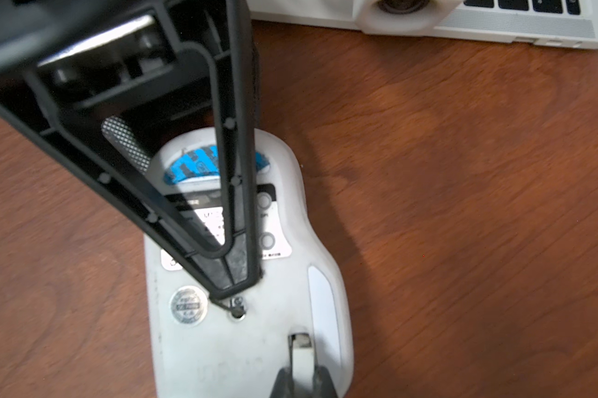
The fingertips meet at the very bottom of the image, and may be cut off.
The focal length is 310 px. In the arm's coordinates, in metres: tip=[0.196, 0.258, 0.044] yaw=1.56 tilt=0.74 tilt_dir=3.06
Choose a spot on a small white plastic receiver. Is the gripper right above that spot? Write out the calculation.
Small white plastic receiver: pixel (299, 355)
Spot straight below the gripper: (310, 387)
Gap right in the picture ~ -0.003 m
Gap up in the picture ~ 0.009 m
Picture right, in the arm's axes = (cos(yaw), sin(yaw)) = (cos(1.56), sin(1.56)) = (0.011, 1.000)
Picture up, in the arm's axes = (-sin(yaw), cos(yaw)) = (-1.000, 0.011)
Move = gap right * picture right + gap up * picture up = -0.003 * (0.011, 1.000) + 0.009 * (-1.000, 0.011) = (-0.009, -0.003) m
New position = tip + move = (0.196, 0.258) + (-0.009, -0.003) = (0.187, 0.255) m
Length of the move = sqrt((-0.009)**2 + (-0.003)**2) = 0.009 m
Lined up (within 0.02 m)? 0.009 < 0.02, so yes
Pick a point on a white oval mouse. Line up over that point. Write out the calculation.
White oval mouse: pixel (223, 369)
Spot straight below the gripper: (310, 387)
Gap right in the picture ~ -0.026 m
Gap up in the picture ~ 0.005 m
Picture right, in the arm's axes = (cos(yaw), sin(yaw)) = (cos(1.56), sin(1.56)) = (0.011, 1.000)
Picture up, in the arm's axes = (-sin(yaw), cos(yaw)) = (-1.000, 0.011)
Move = gap right * picture right + gap up * picture up = -0.026 * (0.011, 1.000) + 0.005 * (-1.000, 0.011) = (-0.005, -0.026) m
New position = tip + move = (0.196, 0.258) + (-0.005, -0.026) = (0.191, 0.232) m
Length of the move = sqrt((-0.005)**2 + (-0.026)**2) = 0.026 m
Lined up already (within 0.02 m)? 0.026 >= 0.02, so no
